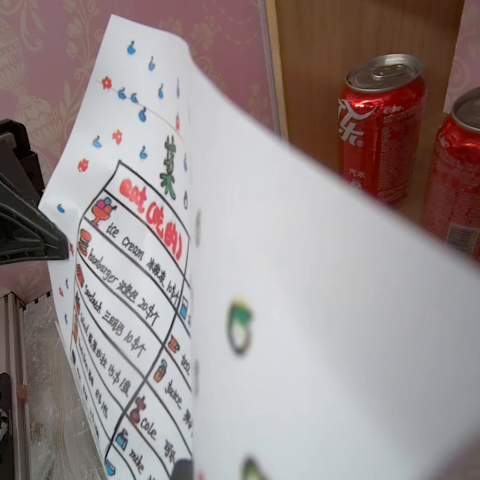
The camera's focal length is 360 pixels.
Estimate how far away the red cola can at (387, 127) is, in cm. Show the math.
Real size: about 6.6 cm
Edges: (338, 118), (419, 133)
Size in the image = sqrt((419 - 338)^2 + (133 - 118)^2) = 82 px
Distance = focal length * real size / size in the image = 360 * 6.6 / 82 = 29.0 cm
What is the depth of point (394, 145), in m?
0.297
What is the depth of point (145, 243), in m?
0.157
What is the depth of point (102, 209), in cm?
17.7
